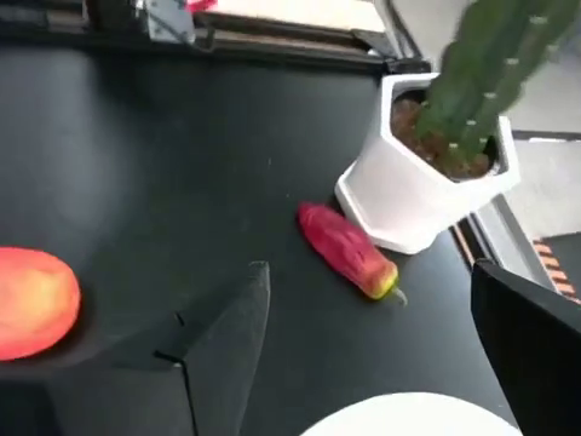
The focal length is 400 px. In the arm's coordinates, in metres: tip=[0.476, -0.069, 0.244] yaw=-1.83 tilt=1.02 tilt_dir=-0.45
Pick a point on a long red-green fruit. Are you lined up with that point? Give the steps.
Long red-green fruit: pixel (337, 237)
Spot straight below the gripper: (257, 420)
Gap right in the image: about 0.051 m
Gap up in the image: about 0.154 m
Image right, in the arm's axes = (cos(yaw), sin(yaw)) = (cos(-1.83), sin(-1.83)) = (-0.256, -0.967)
Image up, in the arm's axes = (-sin(yaw), cos(yaw)) = (0.967, -0.256)
Move = gap right * image right + gap up * image up = 0.051 * (-0.256, -0.967) + 0.154 * (0.967, -0.256) = (0.136, -0.089) m
Target = tip + move = (0.476, -0.069) + (0.136, -0.089) = (0.612, -0.158) m
Length of the move = sqrt(0.136^2 + (-0.089)^2) = 0.163 m
Lined up (within 0.02 m)? 0.163 >= 0.02, so no
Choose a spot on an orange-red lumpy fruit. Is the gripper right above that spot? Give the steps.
Orange-red lumpy fruit: pixel (17, 285)
Spot straight below the gripper: (257, 420)
Gap right in the image: about -0.162 m
Gap up in the image: about 0.054 m
Image right, in the arm's axes = (cos(yaw), sin(yaw)) = (cos(-1.83), sin(-1.83)) = (-0.256, -0.967)
Image up, in the arm's axes = (-sin(yaw), cos(yaw)) = (0.967, -0.256)
Move = gap right * image right + gap up * image up = -0.162 * (-0.256, -0.967) + 0.054 * (0.967, -0.256) = (0.094, 0.143) m
Target = tip + move = (0.476, -0.069) + (0.094, 0.143) = (0.570, 0.074) m
Length of the move = sqrt(0.094^2 + 0.143^2) = 0.171 m
Lined up (within 0.02 m)? 0.171 >= 0.02, so no
